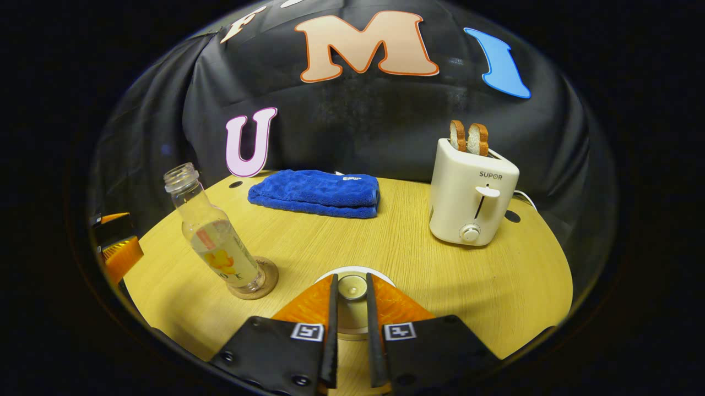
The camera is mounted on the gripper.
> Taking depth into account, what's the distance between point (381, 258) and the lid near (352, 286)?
Just about 15cm.
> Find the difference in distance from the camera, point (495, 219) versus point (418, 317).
Depth difference is 13cm.
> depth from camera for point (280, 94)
46cm from the camera.
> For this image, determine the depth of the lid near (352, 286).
Estimated at 13cm.
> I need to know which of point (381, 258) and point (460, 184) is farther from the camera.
Point (381, 258) sits farther back.
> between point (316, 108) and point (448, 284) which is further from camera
Point (316, 108).
